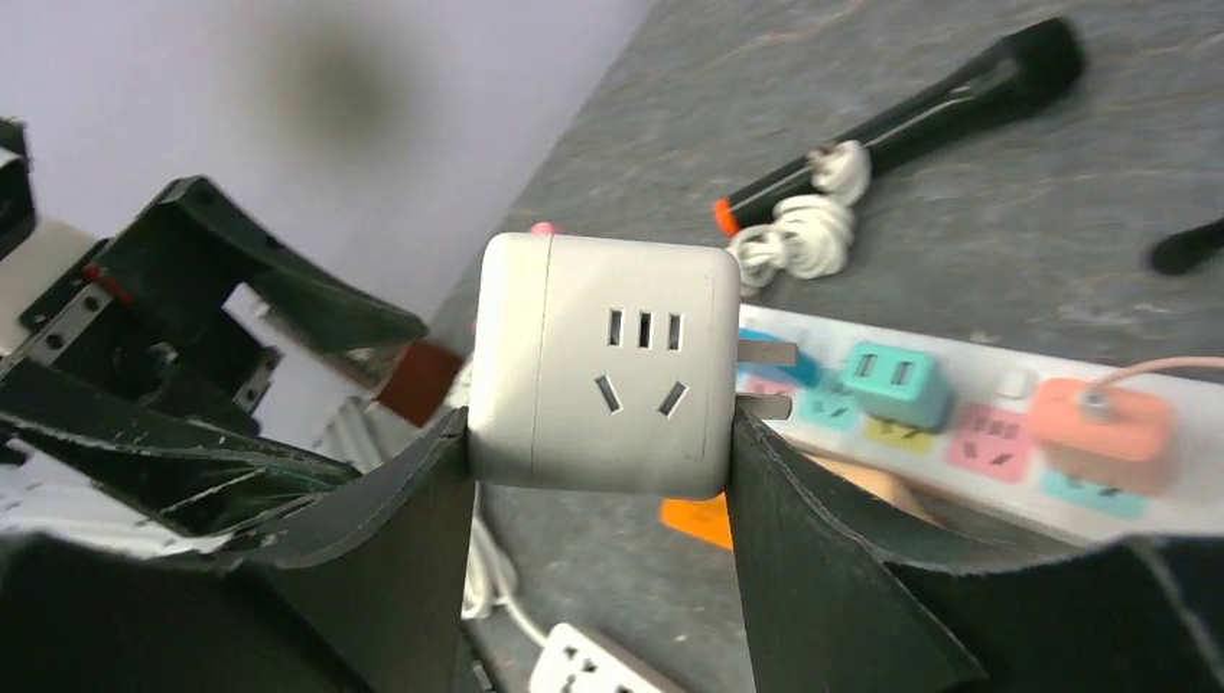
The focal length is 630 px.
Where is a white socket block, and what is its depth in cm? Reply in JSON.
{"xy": [601, 404], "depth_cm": 13.1}
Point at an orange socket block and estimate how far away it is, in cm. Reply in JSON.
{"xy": [1115, 454], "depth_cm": 22.7}
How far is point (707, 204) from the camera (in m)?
0.552
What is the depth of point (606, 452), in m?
0.130
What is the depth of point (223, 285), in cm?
29.0
